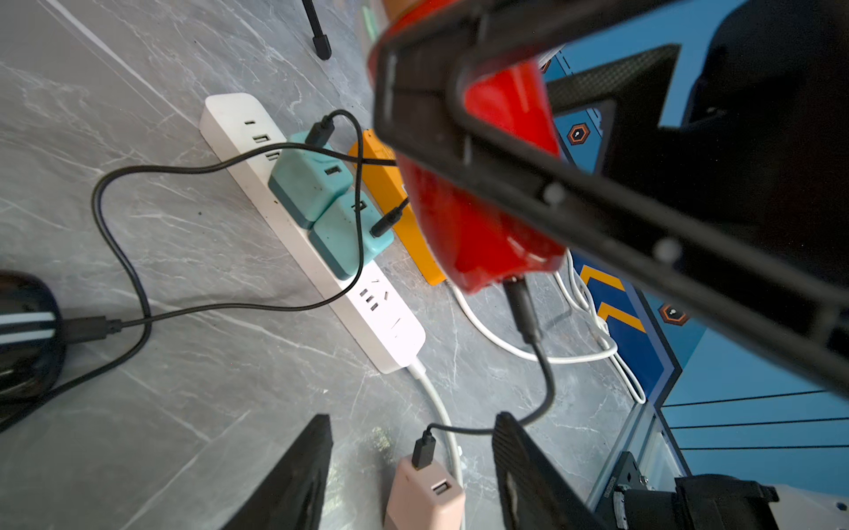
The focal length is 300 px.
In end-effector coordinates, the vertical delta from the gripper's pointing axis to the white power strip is 2.9 inches up.
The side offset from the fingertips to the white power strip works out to 4.8 inches to the left.
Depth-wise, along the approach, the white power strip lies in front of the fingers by 6.3 inches.
